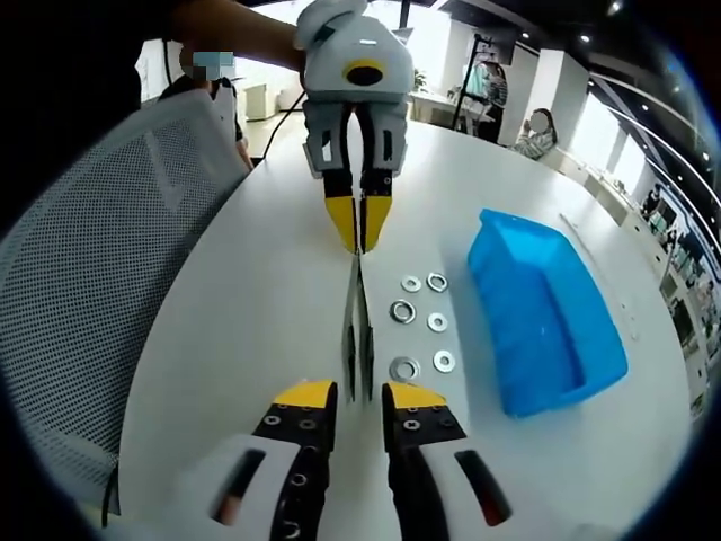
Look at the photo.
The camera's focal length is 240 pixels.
### Please report the distance between the lens and pixel (x=288, y=278). Answer in centimetres. Digits only.
17.7

### What's the camera's distance to pixel (x=331, y=154) in centimetres? Digits only.
16.3

### How much distance lies between pixel (x=372, y=138) and pixel (x=178, y=234), point to point in centimetres? Digits only.
21.8

### Is the camera closer to pixel (x=178, y=234) than to pixel (x=287, y=102)? (Y/N)
Y

### How far is pixel (x=372, y=138) from where the picture was taken in centimetres? Digits only.
16.5

### Not the pixel distance, the real one: how far is pixel (x=287, y=102) from pixel (x=288, y=278) in centimetres? Digits only.
465.9

### What's the camera's distance to pixel (x=319, y=205) in centimetres? Digits only.
24.6

### Say how far pixel (x=331, y=154) is from pixel (x=329, y=126). Answer in centimetres. Digits only.
2.4

